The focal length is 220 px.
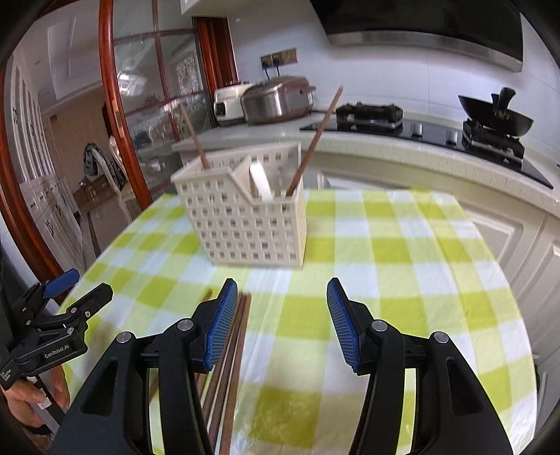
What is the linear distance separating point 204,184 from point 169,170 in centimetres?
118.3

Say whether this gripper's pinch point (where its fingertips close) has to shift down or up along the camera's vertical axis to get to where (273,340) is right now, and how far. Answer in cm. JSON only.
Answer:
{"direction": "down", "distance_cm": 7.9}

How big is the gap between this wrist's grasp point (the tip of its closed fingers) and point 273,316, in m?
0.120

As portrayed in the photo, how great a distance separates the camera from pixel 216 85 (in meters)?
1.180

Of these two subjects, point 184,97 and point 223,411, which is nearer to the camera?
point 223,411

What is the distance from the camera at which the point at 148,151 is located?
3.362 ft

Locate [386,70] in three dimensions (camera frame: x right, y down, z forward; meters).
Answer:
(0.481, -0.734, 0.694)

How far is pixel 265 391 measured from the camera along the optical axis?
0.532 ft

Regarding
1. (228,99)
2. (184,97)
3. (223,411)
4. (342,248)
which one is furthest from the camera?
(184,97)

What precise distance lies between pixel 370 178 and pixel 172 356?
0.554 metres

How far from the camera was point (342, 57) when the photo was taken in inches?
30.42

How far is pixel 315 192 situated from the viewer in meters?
0.460

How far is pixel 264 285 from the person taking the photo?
274mm

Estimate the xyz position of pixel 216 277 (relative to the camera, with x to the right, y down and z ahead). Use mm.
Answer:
(-93, 66, 297)

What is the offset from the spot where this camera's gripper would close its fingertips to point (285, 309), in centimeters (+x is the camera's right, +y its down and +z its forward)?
(0.3, 5.4, 11.0)

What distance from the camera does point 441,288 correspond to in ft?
0.704

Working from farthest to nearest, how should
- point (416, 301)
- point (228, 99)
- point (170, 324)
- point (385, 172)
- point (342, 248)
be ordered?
point (228, 99) → point (385, 172) → point (342, 248) → point (170, 324) → point (416, 301)

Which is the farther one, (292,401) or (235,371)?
(235,371)

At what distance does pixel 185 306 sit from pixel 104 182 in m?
5.867

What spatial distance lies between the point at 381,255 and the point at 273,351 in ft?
0.639

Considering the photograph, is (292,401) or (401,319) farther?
(401,319)

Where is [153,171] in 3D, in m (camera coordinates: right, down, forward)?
(-0.763, -0.356, 1.091)

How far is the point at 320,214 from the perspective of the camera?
15.33 inches

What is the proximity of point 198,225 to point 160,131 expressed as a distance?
114.9 centimetres

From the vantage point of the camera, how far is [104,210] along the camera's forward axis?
2.974 meters

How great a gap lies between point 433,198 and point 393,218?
143 mm

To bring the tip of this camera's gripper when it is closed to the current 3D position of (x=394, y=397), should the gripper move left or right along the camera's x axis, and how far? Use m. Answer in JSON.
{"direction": "right", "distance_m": 0.031}
